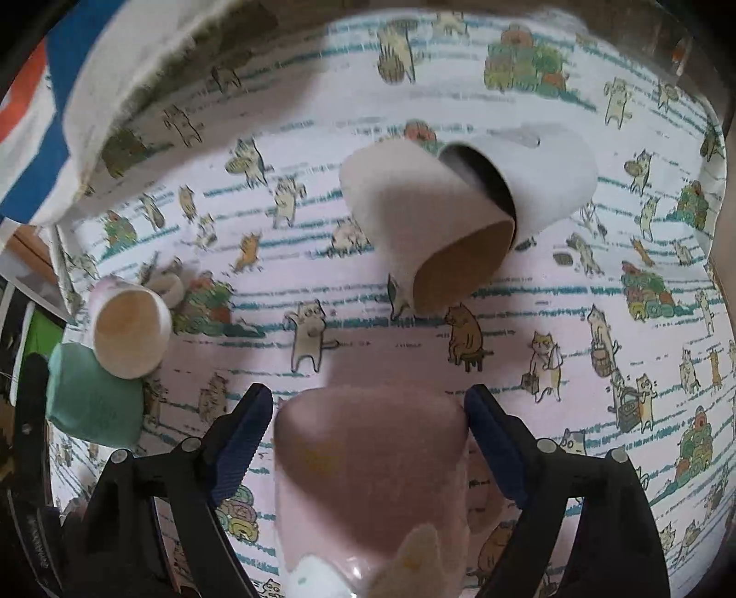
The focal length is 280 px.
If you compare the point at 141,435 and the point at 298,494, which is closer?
the point at 298,494

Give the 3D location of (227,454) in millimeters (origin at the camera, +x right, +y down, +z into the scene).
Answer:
(-43, 44, 71)

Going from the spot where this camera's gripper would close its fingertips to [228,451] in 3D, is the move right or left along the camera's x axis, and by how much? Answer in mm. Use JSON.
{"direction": "left", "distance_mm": 44}

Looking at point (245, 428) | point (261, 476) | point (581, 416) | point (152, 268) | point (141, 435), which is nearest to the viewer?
point (245, 428)

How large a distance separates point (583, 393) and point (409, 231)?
149mm

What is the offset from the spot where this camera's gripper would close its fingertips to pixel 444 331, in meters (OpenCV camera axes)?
(0.047, -0.023, 0.045)

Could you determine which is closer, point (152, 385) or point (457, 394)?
point (457, 394)

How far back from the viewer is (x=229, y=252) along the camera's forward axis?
24.0 centimetres

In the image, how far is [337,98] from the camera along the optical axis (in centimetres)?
17.4

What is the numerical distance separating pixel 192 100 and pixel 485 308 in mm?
293

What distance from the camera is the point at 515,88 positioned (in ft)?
0.477

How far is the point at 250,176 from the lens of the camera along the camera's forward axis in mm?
234

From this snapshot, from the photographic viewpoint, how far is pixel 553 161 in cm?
13.0

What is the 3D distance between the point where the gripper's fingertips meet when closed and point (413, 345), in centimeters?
5.4

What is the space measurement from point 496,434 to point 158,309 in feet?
0.881

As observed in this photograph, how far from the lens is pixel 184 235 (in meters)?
0.265

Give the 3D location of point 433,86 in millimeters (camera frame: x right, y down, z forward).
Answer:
(49, -169, 160)

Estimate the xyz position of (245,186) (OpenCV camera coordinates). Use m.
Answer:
(-0.121, -0.122, 0.241)

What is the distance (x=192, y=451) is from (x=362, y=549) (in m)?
0.070

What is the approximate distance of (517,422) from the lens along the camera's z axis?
0.082 meters

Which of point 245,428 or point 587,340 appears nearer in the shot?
point 245,428

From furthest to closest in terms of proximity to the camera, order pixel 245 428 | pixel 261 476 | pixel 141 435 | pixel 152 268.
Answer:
pixel 152 268 > pixel 141 435 > pixel 261 476 > pixel 245 428

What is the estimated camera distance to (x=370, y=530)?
8.1cm

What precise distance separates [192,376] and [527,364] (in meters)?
0.244

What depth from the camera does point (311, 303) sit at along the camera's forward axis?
20.0 centimetres

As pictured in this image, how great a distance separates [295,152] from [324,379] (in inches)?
7.64

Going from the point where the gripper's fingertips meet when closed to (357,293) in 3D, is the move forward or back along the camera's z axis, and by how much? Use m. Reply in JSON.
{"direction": "forward", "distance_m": 0.067}
